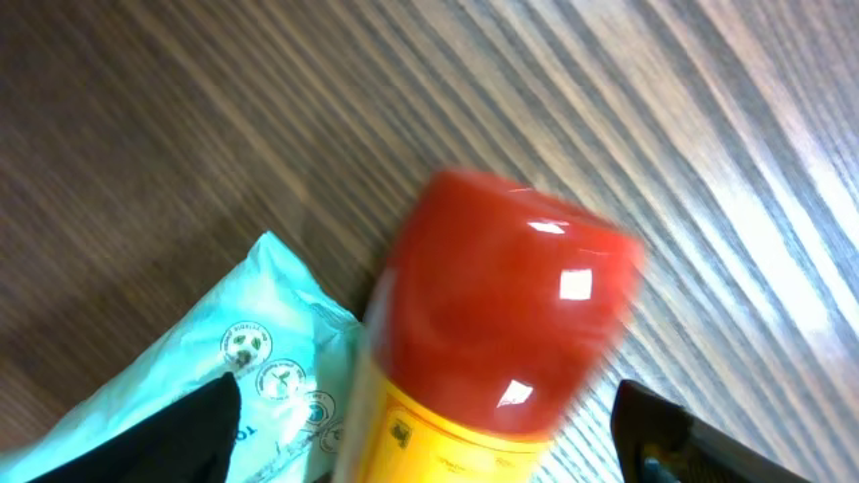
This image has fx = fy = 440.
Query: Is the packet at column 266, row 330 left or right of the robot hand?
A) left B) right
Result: A) left
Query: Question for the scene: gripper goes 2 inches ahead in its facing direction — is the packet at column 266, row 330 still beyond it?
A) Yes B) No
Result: B) No
